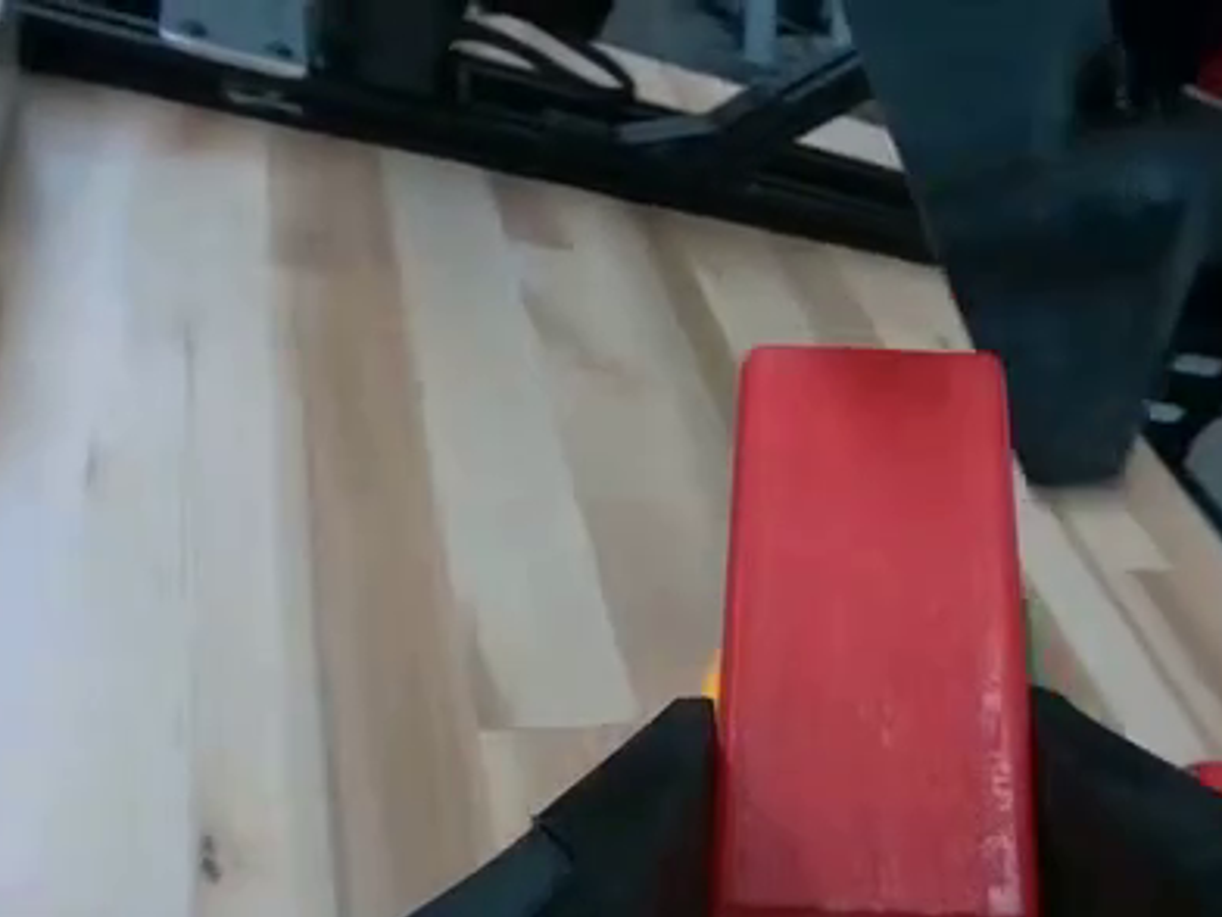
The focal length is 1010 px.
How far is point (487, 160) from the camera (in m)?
0.440
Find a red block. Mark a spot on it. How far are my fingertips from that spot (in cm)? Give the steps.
Where the fingertips would meet: pixel (853, 747), depth ≈ 11.0 cm
Red block: pixel (871, 784), depth ≈ 9.0 cm
Ahead = object depth − fingertip depth = 9.0 − 11.0 = -2.0 cm
Right of the fingertips ≈ 0.0 cm
Down from the fingertips ≈ 0.0 cm
Straight-line distance = √(ahead² + right² + down²) = √((-2.0)² + 0.0² + 0.0²) = 2.0 cm
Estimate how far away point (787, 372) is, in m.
0.111
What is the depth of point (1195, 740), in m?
0.364
